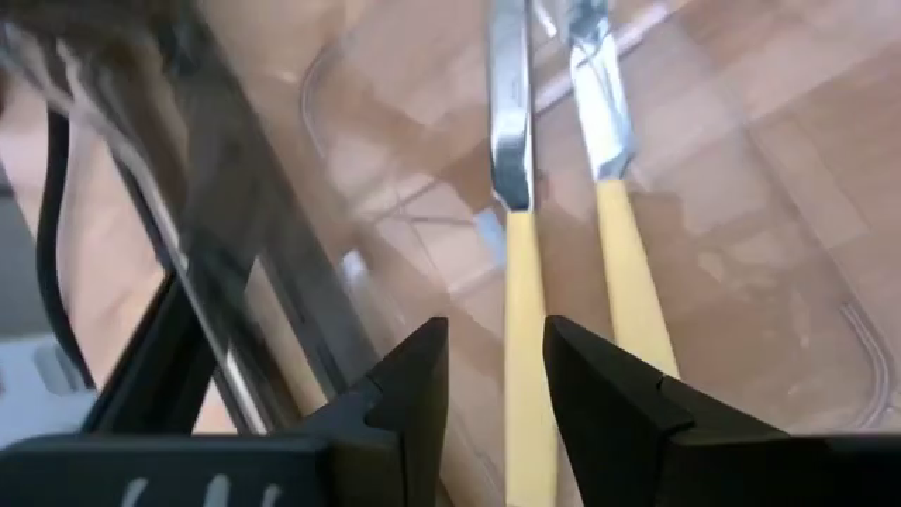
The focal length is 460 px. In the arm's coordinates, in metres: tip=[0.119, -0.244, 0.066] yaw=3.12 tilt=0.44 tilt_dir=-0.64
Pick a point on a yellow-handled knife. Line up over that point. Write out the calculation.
Yellow-handled knife: pixel (520, 304)
Spot straight below the gripper: (551, 286)
Gap right in the image ≈ -0.011 m
Gap up in the image ≈ -0.007 m
Image right, in the arm's axes = (cos(yaw), sin(yaw)) = (cos(3.12), sin(3.12)) = (-1.000, 0.022)
Image up, in the arm's axes = (-sin(yaw), cos(yaw)) = (-0.022, -1.000)
Move = gap right * image right + gap up * image up = -0.011 * (-1.000, 0.022) + (-0.007) * (-0.022, -1.000) = (0.011, 0.007) m
New position = tip + move = (0.119, -0.244) + (0.011, 0.007) = (0.130, -0.237) m
Length of the move = sqrt(0.011^2 + 0.007^2) = 0.013 m
Already lined up (within 0.02 m)? 0.013 < 0.02, so yes
